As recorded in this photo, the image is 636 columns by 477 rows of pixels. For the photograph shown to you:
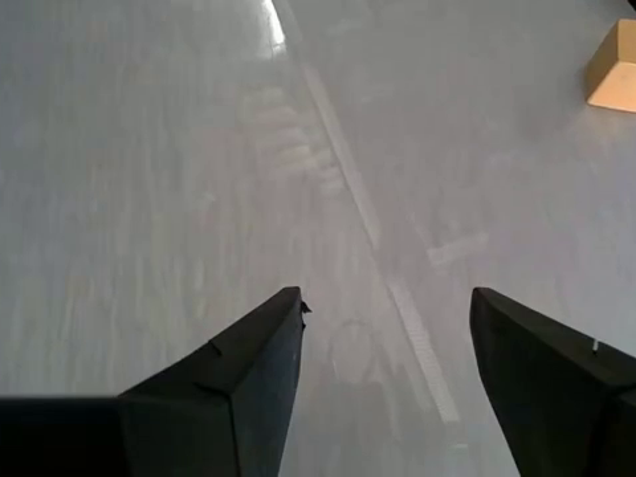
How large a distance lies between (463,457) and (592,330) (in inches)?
3.19

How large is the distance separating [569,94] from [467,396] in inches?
7.00

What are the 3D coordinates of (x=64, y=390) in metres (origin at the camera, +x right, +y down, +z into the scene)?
(-0.109, 0.065, 0.190)

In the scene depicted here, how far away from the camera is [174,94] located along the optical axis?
25.2cm

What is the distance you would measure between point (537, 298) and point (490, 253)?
2.9 cm

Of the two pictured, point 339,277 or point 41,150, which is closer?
point 339,277

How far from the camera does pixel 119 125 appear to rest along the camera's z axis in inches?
9.65

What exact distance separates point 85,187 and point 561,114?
259 millimetres

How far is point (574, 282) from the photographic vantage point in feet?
0.635

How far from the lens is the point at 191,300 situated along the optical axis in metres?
0.202

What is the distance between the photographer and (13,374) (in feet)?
0.637

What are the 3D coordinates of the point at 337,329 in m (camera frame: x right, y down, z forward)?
(0.009, 0.041, 0.193)

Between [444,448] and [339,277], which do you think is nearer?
[444,448]

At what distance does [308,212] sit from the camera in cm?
21.6

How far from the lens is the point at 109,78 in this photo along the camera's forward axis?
259mm

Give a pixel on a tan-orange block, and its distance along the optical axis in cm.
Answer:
[634,66], 20.2 cm

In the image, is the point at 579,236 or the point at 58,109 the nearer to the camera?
the point at 579,236

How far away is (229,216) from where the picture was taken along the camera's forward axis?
218 mm
